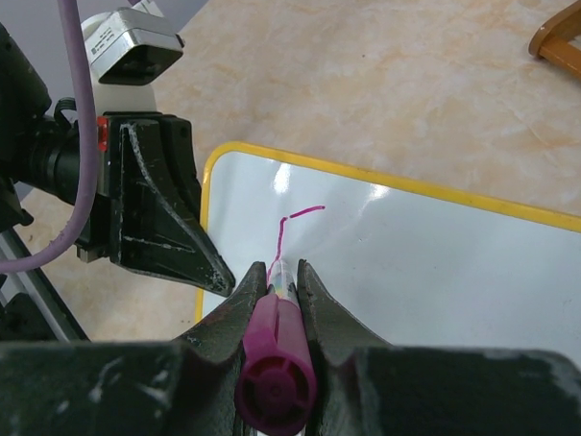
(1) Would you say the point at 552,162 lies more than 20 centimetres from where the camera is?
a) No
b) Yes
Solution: b) Yes
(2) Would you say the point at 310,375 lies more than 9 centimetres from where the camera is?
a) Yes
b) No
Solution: b) No
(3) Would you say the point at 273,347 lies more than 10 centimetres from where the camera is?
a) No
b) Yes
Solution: a) No
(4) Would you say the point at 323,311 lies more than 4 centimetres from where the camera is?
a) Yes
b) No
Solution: a) Yes
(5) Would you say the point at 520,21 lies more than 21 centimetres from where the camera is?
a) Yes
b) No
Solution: a) Yes
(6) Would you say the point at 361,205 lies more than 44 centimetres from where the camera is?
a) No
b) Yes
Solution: a) No
